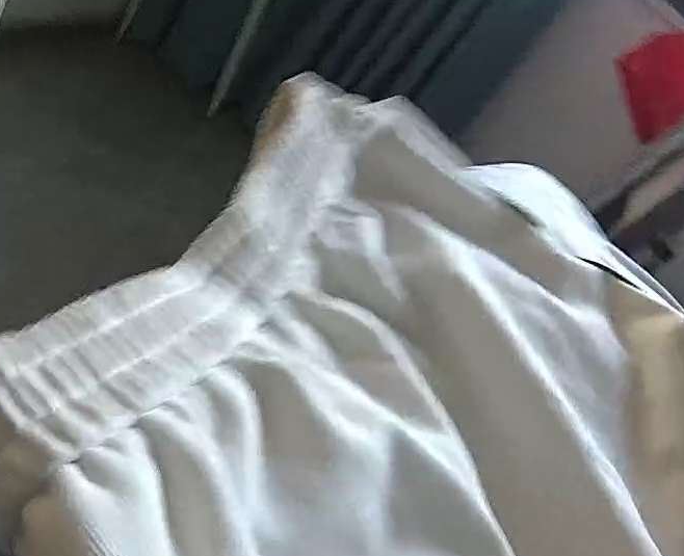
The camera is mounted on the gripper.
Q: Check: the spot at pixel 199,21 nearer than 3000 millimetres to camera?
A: yes
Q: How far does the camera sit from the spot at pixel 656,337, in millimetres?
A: That's 465 millimetres.
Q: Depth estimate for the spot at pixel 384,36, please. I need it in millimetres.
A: About 1748 millimetres from the camera.
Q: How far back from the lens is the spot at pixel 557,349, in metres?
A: Close to 0.411 metres.
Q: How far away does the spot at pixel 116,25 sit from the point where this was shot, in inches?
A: Approximately 78.1 inches.
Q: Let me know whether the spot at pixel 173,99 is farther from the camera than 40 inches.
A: yes
